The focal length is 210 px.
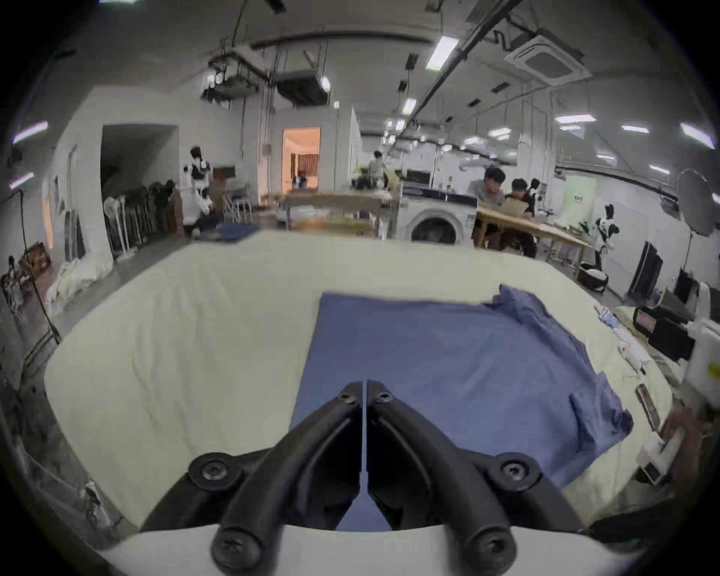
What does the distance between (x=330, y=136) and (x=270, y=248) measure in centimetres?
585.1

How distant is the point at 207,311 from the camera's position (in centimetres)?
38.4

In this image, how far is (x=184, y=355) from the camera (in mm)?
272

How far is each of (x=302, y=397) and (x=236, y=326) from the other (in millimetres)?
204

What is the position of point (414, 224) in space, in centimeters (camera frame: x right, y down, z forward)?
(37.8, -44.6, 140.9)

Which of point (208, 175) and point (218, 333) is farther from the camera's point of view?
point (208, 175)

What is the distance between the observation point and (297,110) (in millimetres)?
4456

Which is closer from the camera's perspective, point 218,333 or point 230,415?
point 230,415

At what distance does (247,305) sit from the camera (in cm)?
42.1

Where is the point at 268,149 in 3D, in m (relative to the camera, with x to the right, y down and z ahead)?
(-2.607, -3.951, 4.882)

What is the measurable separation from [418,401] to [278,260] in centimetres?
57.4

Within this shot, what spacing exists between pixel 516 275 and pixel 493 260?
161 millimetres

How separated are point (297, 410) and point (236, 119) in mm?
6744

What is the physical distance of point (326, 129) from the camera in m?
4.803

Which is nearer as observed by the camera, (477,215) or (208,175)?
(477,215)

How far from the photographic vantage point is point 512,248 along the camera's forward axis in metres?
2.053

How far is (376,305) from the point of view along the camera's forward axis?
0.452m

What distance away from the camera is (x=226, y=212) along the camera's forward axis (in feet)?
11.818

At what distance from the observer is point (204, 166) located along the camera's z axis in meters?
2.416

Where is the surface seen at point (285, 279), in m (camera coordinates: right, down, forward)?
(-0.198, -0.025, 0.542)

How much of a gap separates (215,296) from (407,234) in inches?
50.41

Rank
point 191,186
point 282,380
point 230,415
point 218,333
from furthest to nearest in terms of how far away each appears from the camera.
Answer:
point 191,186
point 218,333
point 282,380
point 230,415

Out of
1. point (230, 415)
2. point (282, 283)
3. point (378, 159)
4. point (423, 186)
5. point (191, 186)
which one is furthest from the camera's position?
point (378, 159)
